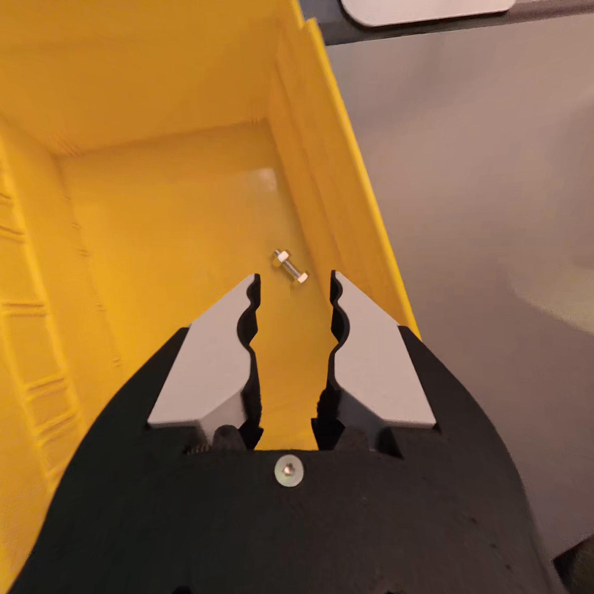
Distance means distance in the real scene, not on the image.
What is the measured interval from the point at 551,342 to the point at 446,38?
1.187 feet

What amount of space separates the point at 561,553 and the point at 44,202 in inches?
22.69

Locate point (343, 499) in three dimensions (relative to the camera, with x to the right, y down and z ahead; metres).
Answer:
(0.009, 0.038, 0.046)

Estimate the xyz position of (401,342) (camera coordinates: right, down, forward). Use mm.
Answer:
(36, 16, 86)

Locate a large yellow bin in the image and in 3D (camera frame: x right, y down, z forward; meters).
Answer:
(161, 208), at (-0.119, -0.077, 0.218)

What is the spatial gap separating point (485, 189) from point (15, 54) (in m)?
0.39

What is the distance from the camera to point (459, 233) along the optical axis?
10.55 inches

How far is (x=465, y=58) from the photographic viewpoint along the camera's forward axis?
284 mm

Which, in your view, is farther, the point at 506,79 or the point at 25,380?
the point at 506,79

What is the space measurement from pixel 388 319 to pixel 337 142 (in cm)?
11.7

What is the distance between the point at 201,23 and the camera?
0.504 feet

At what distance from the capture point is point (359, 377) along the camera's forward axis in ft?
0.24

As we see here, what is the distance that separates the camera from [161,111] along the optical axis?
0.20 meters

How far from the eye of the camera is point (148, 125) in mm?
209

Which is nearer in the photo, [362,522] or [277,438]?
[362,522]

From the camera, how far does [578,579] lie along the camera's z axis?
0.25 metres

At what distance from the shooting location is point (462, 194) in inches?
10.70

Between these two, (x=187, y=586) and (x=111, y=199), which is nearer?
(x=187, y=586)
